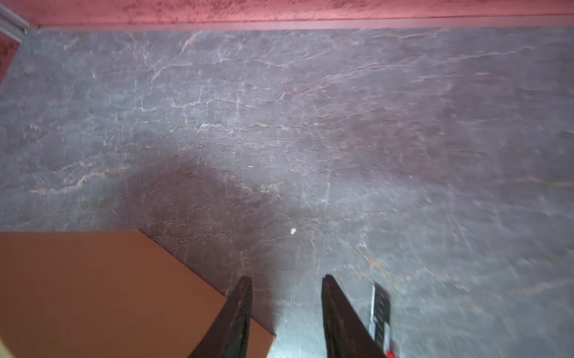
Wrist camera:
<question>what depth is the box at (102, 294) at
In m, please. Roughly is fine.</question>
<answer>0.15</answer>
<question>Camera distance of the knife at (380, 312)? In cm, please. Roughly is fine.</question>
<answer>21</answer>
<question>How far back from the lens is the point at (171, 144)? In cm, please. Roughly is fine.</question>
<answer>31</answer>
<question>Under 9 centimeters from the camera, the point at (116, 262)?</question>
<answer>No.</answer>
